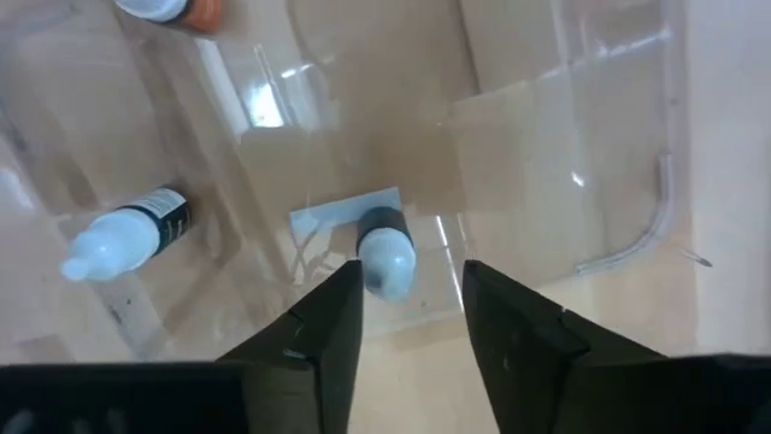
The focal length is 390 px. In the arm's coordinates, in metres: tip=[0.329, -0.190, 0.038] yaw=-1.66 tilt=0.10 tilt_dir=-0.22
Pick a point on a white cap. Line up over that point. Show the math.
White cap: at (387, 251)
Spot straight below the gripper: (420, 278)
Error right in the image: about -0.009 m
Error up in the image: about 0.008 m
Image right, in the arm's axes = (cos(yaw), sin(yaw)) = (cos(-1.66), sin(-1.66)) = (-0.089, -0.996)
Image up, in the arm's axes = (-sin(yaw), cos(yaw)) = (0.996, -0.089)
Move = error right * image right + error up * image up = -0.009 * (-0.089, -0.996) + 0.008 * (0.996, -0.089) = (0.009, 0.008) m
New position = tip + move = (0.329, -0.190) + (0.009, 0.008) = (0.338, -0.182) m
Distance to move = sqrt(0.009^2 + 0.008^2) = 0.012 m
Already lined up (within 0.02 m)? 0.012 < 0.02, so yes
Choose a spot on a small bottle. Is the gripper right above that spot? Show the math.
Small bottle: at (135, 230)
Spot straight below the gripper: (420, 278)
Error right in the image: about -0.081 m
Error up in the image: about 0.013 m
Image right, in the arm's axes = (cos(yaw), sin(yaw)) = (cos(-1.66), sin(-1.66)) = (-0.089, -0.996)
Image up, in the arm's axes = (-sin(yaw), cos(yaw)) = (0.996, -0.089)
Move = error right * image right + error up * image up = -0.081 * (-0.089, -0.996) + 0.013 * (0.996, -0.089) = (0.020, 0.080) m
New position = tip + move = (0.329, -0.190) + (0.020, 0.080) = (0.349, -0.110) m
Distance to move = sqrt(0.020^2 + 0.080^2) = 0.082 m
Lined up (within 0.02 m)? 0.082 >= 0.02, so no
